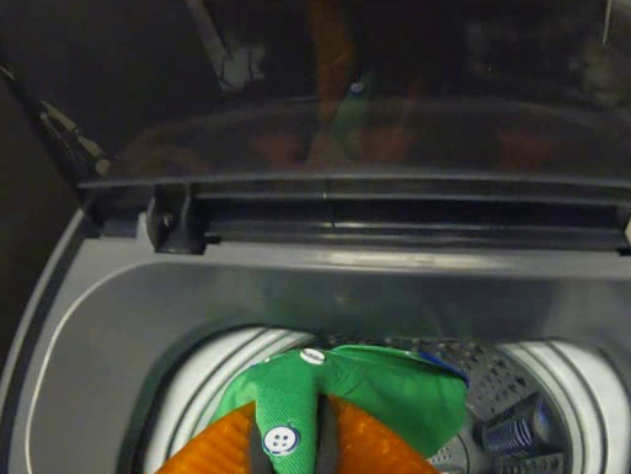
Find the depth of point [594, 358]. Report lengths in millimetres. 196 mm.
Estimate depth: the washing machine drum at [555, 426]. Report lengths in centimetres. 19.8 cm.
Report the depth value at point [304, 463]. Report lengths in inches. 3.9 in.
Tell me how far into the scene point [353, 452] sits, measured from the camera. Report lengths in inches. 4.1 in.
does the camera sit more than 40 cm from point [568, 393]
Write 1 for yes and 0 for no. 0
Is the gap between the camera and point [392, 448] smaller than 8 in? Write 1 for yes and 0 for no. 1
